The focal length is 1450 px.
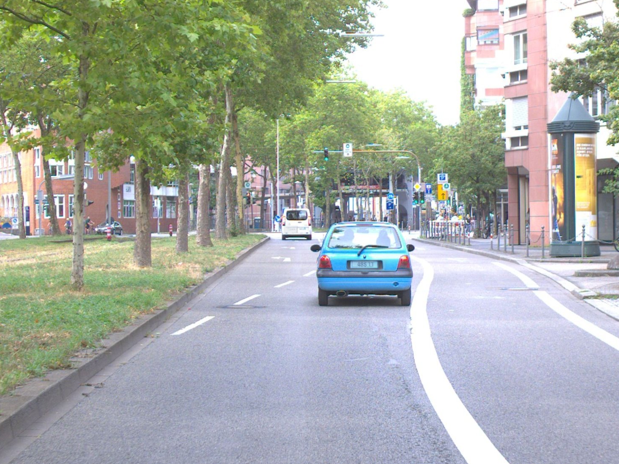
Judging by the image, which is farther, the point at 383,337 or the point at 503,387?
the point at 383,337

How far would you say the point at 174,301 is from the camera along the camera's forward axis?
72.1 ft

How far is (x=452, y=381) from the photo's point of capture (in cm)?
1320

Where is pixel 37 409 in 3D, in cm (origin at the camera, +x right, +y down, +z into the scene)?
(-192, 125, 1027)

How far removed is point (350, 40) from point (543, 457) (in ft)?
161

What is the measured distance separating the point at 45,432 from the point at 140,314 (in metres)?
8.28

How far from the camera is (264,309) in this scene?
2291 centimetres

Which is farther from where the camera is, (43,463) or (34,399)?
(34,399)

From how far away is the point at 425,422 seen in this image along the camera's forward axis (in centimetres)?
1066

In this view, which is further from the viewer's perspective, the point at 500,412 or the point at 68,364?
the point at 68,364

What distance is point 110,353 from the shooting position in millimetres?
13948

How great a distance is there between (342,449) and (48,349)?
499cm

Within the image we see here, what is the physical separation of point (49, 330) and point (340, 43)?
52.6 m

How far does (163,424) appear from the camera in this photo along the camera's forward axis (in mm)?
10381

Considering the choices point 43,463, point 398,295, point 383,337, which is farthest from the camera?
point 398,295

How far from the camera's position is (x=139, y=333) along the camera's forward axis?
16581 mm

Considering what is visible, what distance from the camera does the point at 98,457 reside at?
355 inches

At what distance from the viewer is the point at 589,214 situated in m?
46.3

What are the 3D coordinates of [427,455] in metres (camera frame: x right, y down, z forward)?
(0.74, 1.40, 9.15)

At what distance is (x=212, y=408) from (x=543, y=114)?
4937cm

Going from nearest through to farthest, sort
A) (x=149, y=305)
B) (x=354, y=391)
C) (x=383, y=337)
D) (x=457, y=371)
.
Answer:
(x=354, y=391)
(x=457, y=371)
(x=383, y=337)
(x=149, y=305)

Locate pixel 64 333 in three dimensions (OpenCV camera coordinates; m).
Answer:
(-2.60, 1.07, 15.44)

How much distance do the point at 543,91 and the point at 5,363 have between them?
4864 cm
